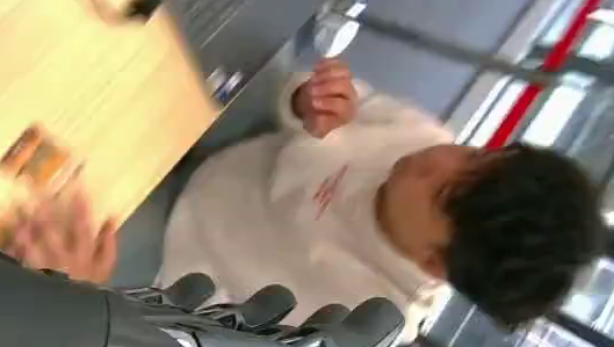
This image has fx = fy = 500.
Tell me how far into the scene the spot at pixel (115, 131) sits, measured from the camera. about 556 mm
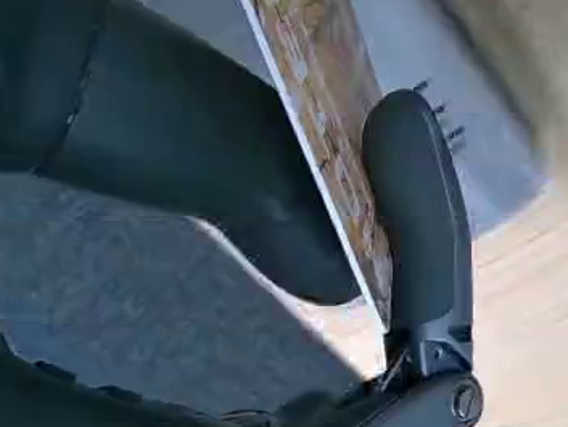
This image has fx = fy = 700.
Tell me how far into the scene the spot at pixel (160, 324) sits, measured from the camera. about 1543 mm
